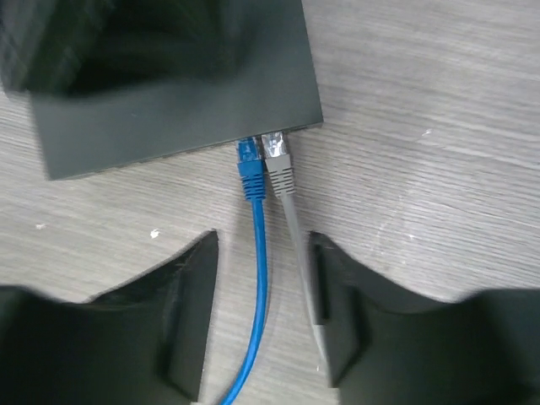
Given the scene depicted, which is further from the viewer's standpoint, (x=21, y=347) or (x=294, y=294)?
(x=294, y=294)

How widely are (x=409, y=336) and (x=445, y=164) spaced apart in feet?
0.532

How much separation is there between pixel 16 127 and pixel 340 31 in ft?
0.689

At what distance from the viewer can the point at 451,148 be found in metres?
0.183

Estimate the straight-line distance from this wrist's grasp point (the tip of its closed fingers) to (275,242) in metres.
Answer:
0.052

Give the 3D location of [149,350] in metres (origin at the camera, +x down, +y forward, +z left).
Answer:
(0.030, 0.066, 0.024)

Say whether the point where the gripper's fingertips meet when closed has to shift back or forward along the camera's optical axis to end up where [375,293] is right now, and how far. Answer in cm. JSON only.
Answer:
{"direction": "back", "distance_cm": 6.9}

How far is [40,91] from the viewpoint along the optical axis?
0.090m

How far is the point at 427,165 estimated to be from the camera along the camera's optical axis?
0.186m

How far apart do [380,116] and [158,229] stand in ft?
0.492

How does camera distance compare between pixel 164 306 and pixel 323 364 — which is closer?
pixel 164 306

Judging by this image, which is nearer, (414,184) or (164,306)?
(164,306)

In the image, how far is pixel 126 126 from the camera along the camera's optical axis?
176 millimetres

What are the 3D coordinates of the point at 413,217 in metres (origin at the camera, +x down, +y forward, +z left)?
(0.009, 0.190, -0.082)

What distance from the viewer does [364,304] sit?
0.237 feet

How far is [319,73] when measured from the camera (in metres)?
0.186

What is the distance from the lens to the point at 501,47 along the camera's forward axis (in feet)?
0.572

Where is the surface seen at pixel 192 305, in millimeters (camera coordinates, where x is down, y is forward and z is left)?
(31, 99, 24)

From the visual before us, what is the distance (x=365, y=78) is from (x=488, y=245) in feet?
0.387

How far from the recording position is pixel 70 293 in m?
0.221

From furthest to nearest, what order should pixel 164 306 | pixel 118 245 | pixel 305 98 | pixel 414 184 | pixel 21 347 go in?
pixel 118 245
pixel 414 184
pixel 305 98
pixel 164 306
pixel 21 347

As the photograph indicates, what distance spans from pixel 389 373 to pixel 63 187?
22.1cm

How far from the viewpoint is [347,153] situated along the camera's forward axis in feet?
0.623

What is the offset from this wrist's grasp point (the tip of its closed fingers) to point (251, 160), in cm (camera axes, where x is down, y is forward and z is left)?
(-4.0, 2.9, 0.8)

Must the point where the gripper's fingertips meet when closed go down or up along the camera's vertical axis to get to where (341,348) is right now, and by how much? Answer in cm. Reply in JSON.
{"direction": "down", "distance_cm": 2.3}

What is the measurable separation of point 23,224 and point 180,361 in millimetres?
195

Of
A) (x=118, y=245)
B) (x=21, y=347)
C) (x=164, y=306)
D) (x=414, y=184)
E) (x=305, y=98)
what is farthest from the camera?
(x=118, y=245)
